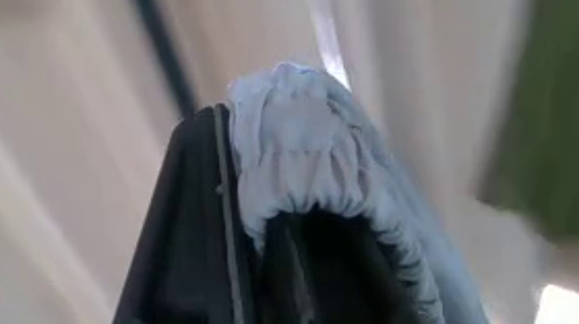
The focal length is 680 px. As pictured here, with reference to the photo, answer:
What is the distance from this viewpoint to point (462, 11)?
2.426ft

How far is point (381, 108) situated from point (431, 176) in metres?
0.189

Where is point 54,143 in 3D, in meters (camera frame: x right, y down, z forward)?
(-0.275, -0.022, 0.762)

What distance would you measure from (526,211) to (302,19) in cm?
34.5

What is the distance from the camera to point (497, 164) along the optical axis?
85.7 centimetres

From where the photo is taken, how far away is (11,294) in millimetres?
959

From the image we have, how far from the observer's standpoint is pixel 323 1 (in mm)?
654

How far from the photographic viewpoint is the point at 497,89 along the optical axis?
0.796 meters

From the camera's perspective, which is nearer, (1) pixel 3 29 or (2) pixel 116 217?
(1) pixel 3 29

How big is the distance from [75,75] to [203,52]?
148 millimetres

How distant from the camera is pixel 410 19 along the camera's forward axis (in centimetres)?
74.6

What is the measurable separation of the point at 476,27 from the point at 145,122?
1.208 feet

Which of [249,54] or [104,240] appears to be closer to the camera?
[249,54]

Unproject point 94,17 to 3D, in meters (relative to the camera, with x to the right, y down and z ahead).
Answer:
(-0.188, -0.140, 0.629)

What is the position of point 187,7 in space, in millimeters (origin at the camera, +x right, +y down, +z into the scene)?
(-108, -162, 697)

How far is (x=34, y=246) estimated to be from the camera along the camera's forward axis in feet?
2.941

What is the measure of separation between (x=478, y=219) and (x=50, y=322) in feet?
2.150

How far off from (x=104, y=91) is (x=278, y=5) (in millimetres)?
229

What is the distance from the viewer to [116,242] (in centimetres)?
90.3

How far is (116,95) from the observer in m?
0.757
